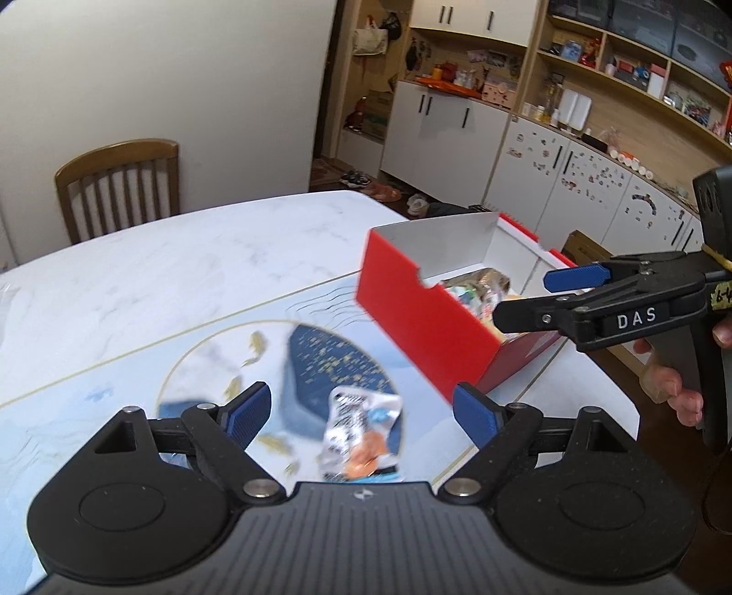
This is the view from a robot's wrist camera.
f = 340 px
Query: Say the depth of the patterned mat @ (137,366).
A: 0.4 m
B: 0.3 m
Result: B
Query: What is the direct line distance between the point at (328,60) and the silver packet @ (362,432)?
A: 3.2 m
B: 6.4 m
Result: A
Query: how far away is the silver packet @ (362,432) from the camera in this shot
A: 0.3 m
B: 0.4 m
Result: A
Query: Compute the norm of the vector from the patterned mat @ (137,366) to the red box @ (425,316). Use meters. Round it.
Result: 0.3 m
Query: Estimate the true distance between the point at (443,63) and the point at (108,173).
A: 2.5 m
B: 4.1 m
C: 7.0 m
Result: A
